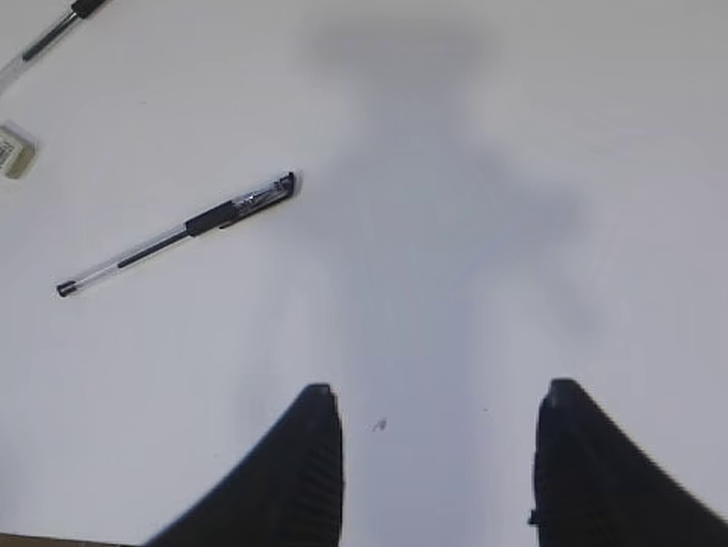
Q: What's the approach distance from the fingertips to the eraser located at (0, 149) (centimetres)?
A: Approx. 33.7 centimetres.
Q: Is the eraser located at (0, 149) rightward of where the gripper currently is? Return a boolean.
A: False
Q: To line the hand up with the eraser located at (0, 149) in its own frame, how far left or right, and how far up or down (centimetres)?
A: 25.0 centimetres to the left, 5.8 centimetres down.
